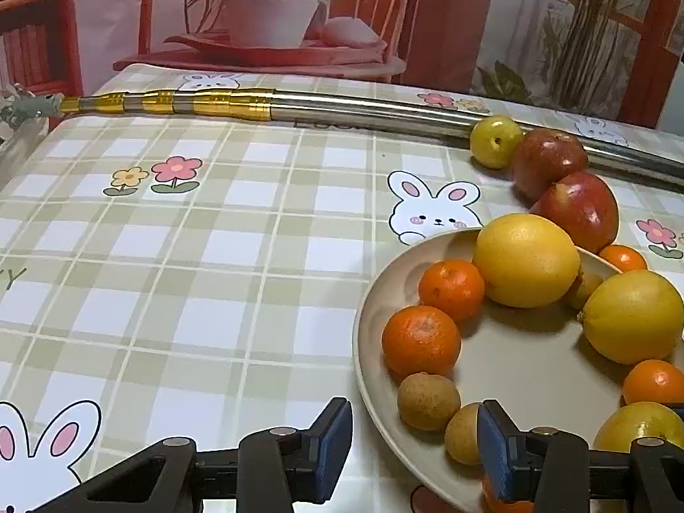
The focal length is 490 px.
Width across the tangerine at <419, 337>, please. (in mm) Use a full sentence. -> Measured across, the tangerine at <419, 337> comes to 37 mm.
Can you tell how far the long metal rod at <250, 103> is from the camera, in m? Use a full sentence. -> From the viewpoint of this photo, the long metal rod at <250, 103> is 0.407 m away.
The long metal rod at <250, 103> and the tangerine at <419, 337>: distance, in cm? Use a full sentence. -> The segment joining the long metal rod at <250, 103> and the tangerine at <419, 337> has a length of 30.9 cm.
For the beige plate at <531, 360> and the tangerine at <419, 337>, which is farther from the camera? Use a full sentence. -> Comparing the beige plate at <531, 360> with the tangerine at <419, 337>, the object at greater depth is the beige plate.
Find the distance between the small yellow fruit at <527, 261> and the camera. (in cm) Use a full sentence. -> The z-distance from the camera to the small yellow fruit at <527, 261> is 26.0 cm.
